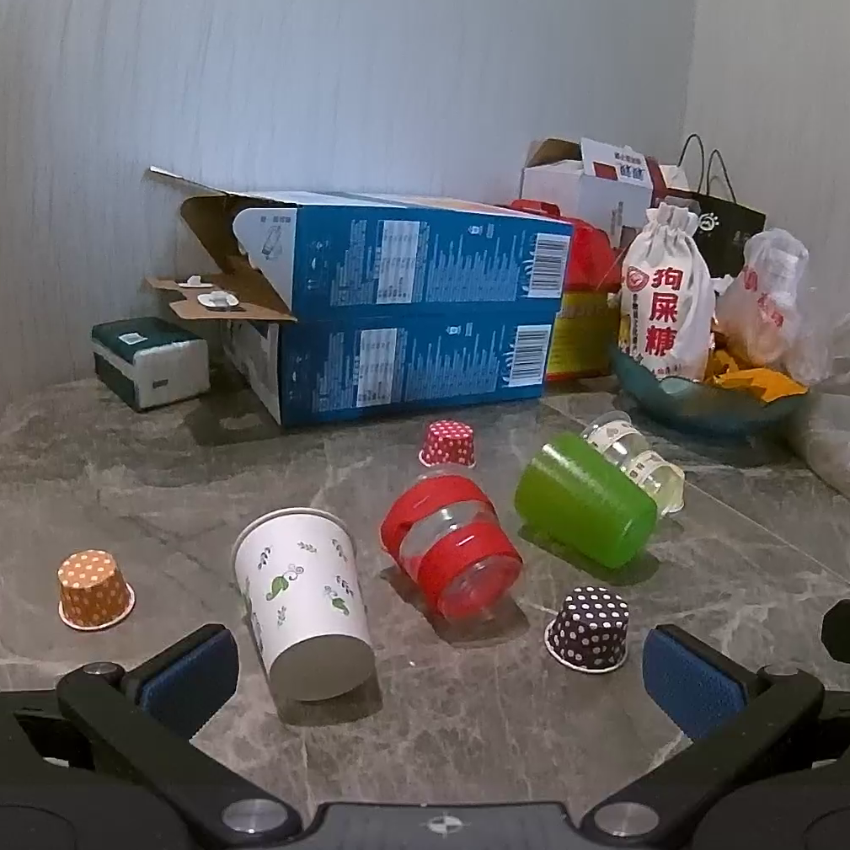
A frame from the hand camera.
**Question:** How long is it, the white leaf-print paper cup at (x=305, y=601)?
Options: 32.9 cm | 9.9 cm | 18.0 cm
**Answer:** 9.9 cm

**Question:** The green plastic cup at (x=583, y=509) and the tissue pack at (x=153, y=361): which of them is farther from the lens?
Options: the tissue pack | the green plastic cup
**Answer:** the tissue pack

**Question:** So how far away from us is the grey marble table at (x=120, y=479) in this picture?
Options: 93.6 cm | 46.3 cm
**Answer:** 46.3 cm

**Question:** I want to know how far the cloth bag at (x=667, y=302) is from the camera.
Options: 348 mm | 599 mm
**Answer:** 599 mm

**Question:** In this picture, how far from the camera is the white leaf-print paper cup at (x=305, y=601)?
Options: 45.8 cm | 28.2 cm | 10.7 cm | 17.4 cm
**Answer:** 28.2 cm

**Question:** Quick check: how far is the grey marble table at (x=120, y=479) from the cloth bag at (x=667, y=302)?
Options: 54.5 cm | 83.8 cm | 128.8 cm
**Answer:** 54.5 cm

